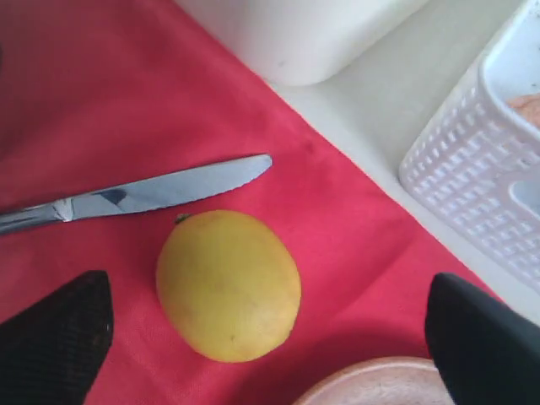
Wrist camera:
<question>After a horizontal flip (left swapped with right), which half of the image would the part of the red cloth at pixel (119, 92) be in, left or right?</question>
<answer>right</answer>
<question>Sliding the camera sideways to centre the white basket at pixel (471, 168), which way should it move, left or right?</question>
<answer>right</answer>
